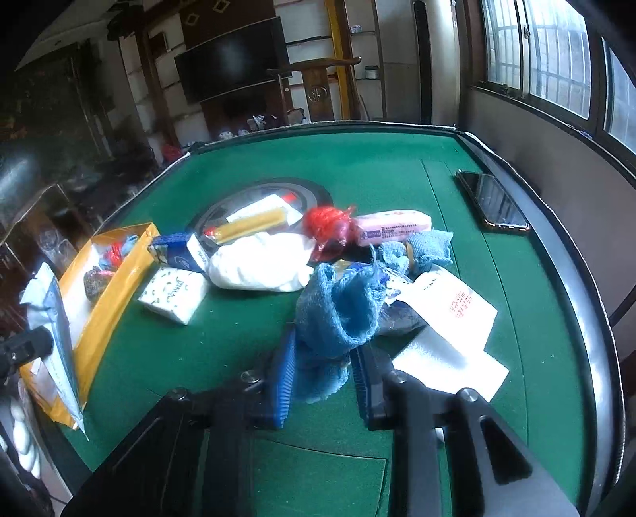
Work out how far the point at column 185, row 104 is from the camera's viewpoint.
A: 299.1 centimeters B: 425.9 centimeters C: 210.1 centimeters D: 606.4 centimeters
C
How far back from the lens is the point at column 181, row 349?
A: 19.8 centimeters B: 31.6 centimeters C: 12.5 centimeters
A
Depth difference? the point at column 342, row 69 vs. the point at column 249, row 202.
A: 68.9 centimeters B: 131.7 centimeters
B
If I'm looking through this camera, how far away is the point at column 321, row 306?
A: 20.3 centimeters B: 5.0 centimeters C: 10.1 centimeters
C
